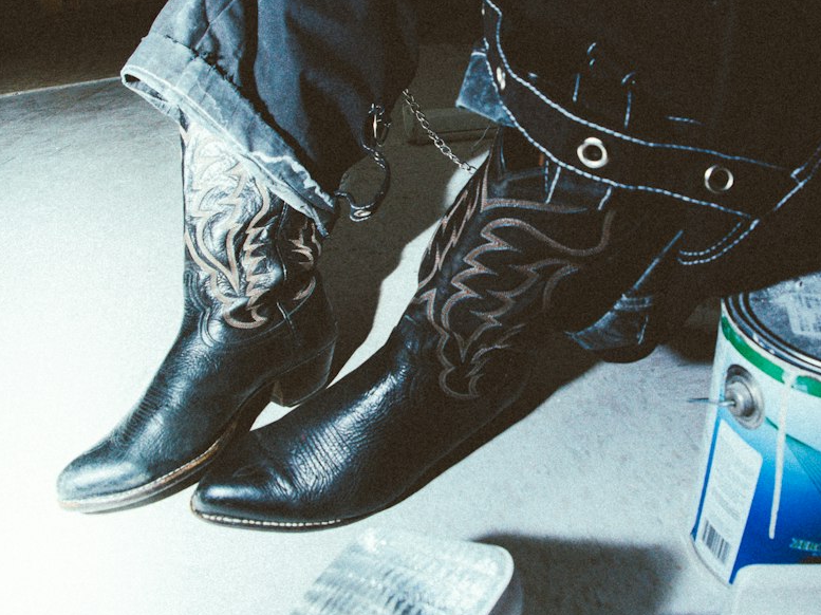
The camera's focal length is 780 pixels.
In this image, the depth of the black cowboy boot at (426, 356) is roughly 59.1 cm.
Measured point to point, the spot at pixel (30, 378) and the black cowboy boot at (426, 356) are 41.2 cm apart.
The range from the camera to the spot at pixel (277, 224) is 61.9 cm.
